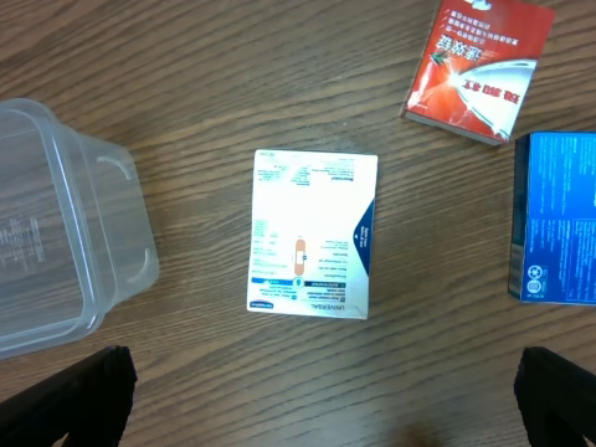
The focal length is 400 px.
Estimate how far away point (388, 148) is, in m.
0.293
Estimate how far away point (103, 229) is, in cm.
23.3
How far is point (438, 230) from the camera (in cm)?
29.3
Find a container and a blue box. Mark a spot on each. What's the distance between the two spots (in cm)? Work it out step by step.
Container: pixel (40, 241), depth ~ 31.9 cm
Blue box: pixel (589, 174), depth ~ 25.6 cm
Offset in the image plane ~ 39.8 cm
Depth offset = 31.9 - 25.6 = 6.3 cm
Total distance = sqrt(offset in the image plane**2 + depth offset**2) = sqrt(39.8**2 + 6.3**2) = 40.3 cm
